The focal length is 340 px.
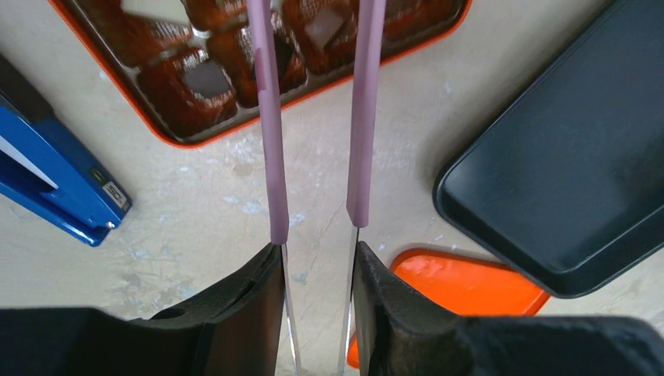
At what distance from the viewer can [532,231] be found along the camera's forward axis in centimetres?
32.4

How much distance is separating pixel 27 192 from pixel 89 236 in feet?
0.152

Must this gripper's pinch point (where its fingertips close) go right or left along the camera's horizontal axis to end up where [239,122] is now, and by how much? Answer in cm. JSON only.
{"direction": "left", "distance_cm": 4.7}

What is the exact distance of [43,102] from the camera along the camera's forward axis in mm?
220

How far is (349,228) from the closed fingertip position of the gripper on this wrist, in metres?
0.156

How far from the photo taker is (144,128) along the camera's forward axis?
0.239m

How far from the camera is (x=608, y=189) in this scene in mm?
305

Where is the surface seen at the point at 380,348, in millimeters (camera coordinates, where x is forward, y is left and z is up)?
(66, -9, -31)

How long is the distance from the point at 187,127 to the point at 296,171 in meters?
0.092

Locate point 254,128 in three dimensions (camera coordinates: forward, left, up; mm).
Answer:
(246, 60, 46)

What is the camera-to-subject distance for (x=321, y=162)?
26.6 cm

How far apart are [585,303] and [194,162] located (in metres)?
0.451

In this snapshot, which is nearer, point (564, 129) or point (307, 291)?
point (564, 129)

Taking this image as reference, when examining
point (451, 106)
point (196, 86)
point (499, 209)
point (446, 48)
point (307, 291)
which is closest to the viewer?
point (196, 86)

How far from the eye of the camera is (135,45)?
171 mm

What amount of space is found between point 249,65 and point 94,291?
0.896 feet

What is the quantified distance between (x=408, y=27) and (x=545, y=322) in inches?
7.48

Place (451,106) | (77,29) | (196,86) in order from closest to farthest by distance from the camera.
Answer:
(77,29), (196,86), (451,106)

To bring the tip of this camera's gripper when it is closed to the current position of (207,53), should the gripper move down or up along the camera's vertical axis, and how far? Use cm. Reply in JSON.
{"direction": "up", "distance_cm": 9.7}

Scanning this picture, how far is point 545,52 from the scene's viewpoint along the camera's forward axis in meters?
0.237

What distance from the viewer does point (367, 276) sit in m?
0.101

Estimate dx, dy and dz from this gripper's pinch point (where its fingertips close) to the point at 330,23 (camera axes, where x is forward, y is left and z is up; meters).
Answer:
(0.034, -0.004, 0.116)

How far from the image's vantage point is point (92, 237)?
24.5 cm

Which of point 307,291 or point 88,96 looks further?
point 307,291

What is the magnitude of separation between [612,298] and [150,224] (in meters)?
0.503

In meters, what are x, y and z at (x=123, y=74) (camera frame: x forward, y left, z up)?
(0.171, 0.110, 0.060)

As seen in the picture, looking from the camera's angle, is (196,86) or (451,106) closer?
(196,86)
